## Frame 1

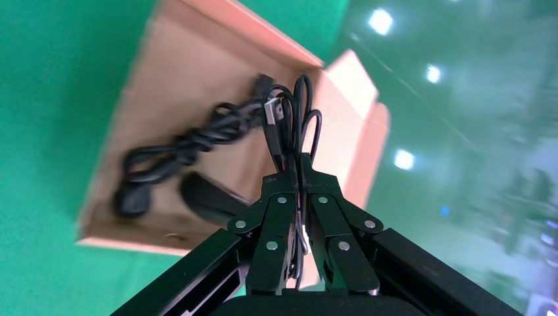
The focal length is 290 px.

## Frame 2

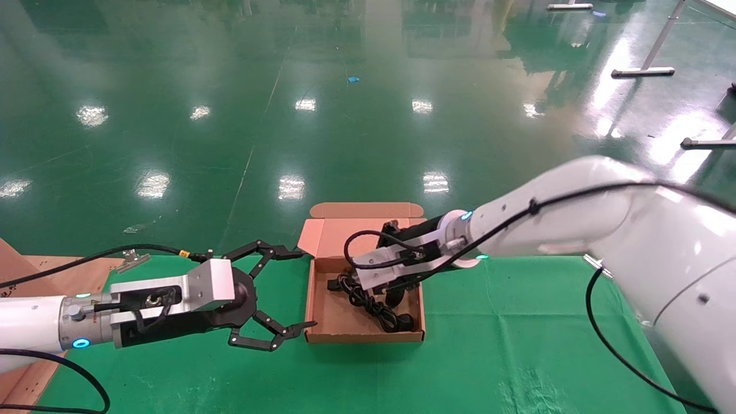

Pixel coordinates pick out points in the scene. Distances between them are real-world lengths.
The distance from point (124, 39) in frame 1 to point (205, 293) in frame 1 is 10.2 inches.
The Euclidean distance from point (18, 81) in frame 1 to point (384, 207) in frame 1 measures 21.6 inches.
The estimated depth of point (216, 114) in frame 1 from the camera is 12.4 inches.
